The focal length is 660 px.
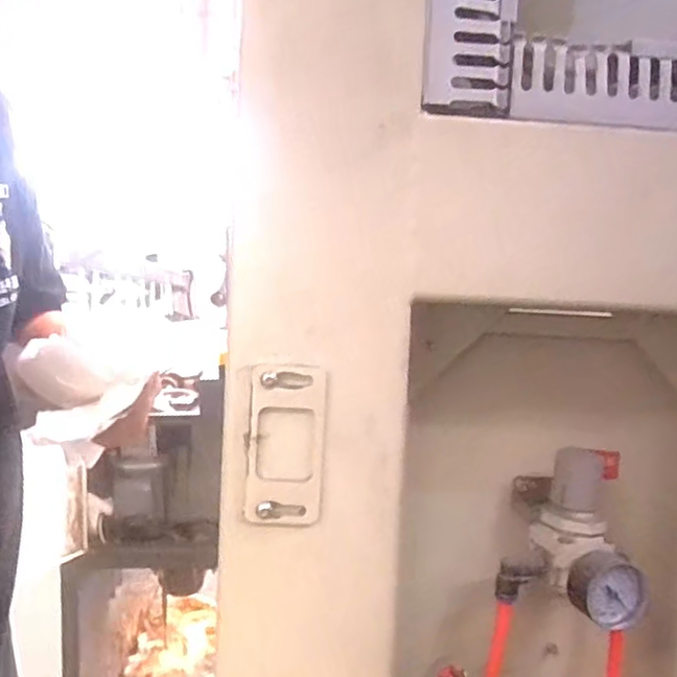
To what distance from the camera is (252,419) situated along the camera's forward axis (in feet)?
1.133

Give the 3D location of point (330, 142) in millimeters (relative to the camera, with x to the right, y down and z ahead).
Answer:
(-4, -104, 349)

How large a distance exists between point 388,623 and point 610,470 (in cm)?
20.5

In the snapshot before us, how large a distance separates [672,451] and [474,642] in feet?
0.625

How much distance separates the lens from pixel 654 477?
45.7 cm

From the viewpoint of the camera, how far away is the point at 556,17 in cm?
41.9

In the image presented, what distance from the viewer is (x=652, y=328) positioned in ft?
1.410

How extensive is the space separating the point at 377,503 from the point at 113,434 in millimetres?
1269

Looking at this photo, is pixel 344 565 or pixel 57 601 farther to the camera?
pixel 57 601

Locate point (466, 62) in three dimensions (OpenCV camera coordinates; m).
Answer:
(0.068, -0.148, 0.350)

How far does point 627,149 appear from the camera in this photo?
360 mm

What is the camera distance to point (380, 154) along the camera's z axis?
13.58 inches

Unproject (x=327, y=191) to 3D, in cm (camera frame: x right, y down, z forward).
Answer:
(-0.6, -7.8, 35.0)

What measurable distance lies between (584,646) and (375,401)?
0.845 feet

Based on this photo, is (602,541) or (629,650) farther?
(629,650)

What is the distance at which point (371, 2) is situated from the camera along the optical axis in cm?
34.6

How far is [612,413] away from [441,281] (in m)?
0.186

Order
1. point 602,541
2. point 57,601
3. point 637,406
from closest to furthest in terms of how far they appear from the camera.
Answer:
1. point 602,541
2. point 637,406
3. point 57,601

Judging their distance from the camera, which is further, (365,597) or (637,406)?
(637,406)

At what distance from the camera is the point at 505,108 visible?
13.86 inches

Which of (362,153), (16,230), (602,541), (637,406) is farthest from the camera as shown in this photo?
(16,230)

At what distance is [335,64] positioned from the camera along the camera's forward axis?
1.139ft

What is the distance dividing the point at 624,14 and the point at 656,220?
0.405 ft
